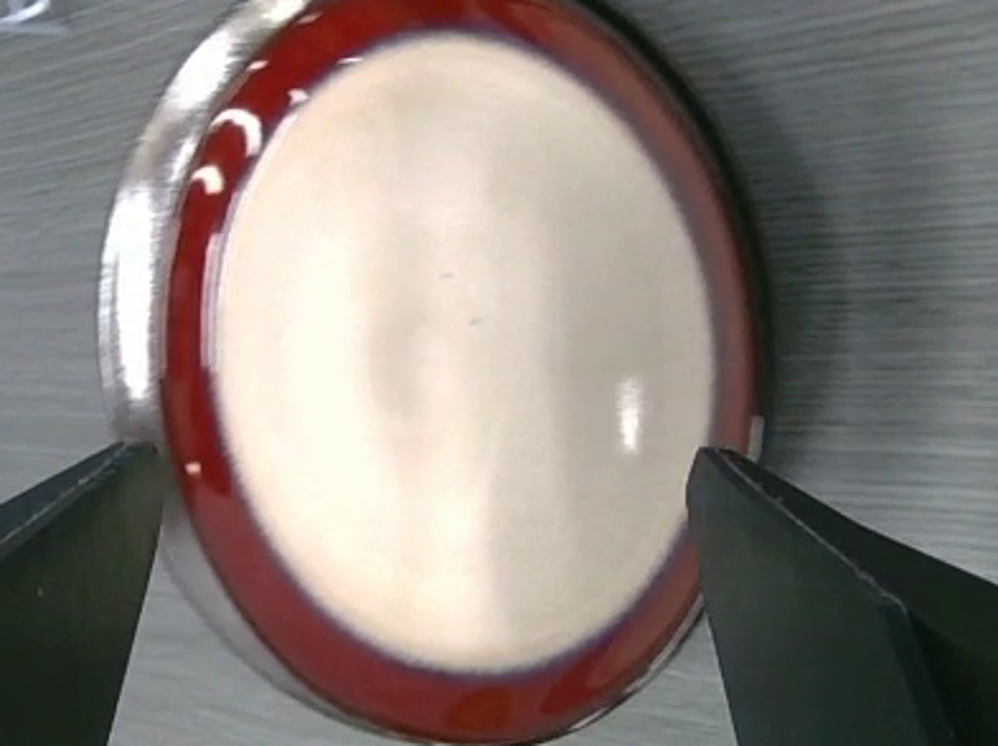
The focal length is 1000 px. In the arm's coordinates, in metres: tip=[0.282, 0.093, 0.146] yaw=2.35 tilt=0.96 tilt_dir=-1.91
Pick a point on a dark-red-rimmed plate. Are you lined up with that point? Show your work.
Dark-red-rimmed plate: pixel (430, 328)
Where the gripper would land if it went straight down: (651, 401)
Error right in the image ≈ -0.066 m
Error up in the image ≈ 0.016 m
Image right, in the arm's axes = (cos(yaw), sin(yaw)) = (cos(2.35), sin(2.35)) = (-0.703, 0.711)
Image up, in the arm's axes = (-sin(yaw), cos(yaw)) = (-0.711, -0.703)
Move = error right · image right + error up · image up = -0.066 · (-0.703, 0.711) + 0.016 · (-0.711, -0.703) = (0.035, -0.058) m
Target = tip + move = (0.282, 0.093) + (0.035, -0.058) = (0.317, 0.035) m
Distance to move = √(0.035² + (-0.058)²) = 0.068 m
Lined up (within 0.02 m)? 0.068 ≥ 0.02, so no
